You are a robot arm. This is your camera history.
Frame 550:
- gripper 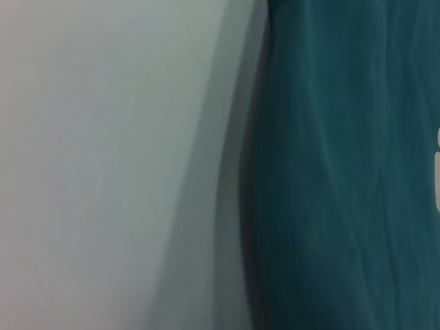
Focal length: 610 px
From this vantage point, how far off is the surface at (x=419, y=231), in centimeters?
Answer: 29.7
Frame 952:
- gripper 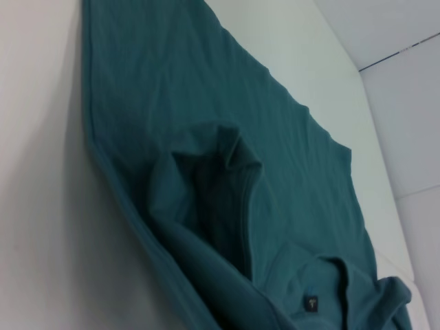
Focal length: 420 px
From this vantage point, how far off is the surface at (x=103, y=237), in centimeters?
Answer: 23.0
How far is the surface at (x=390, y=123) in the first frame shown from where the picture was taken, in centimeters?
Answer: 29.0
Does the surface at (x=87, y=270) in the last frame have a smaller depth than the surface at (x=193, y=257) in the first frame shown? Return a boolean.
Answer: false
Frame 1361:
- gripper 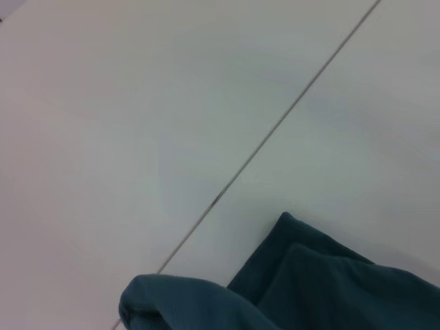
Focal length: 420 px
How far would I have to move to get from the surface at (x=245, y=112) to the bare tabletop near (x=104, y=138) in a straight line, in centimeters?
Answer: 17.8
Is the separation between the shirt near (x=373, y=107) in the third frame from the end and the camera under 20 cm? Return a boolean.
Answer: false
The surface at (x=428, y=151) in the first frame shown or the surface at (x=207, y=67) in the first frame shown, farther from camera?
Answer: surface at (x=428, y=151) in the first frame shown
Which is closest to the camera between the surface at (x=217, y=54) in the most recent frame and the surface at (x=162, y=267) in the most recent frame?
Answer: surface at (x=162, y=267) in the most recent frame
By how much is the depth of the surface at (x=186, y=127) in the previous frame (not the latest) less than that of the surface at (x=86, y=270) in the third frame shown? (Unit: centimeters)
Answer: 9.5
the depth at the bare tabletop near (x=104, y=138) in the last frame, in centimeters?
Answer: 51.9
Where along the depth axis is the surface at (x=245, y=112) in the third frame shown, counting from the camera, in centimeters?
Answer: 47.6
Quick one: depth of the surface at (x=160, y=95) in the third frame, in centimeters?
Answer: 53.1
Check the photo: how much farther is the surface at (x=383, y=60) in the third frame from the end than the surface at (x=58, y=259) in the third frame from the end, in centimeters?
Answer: 13.9
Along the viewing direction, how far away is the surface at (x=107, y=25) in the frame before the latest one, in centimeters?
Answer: 29.7
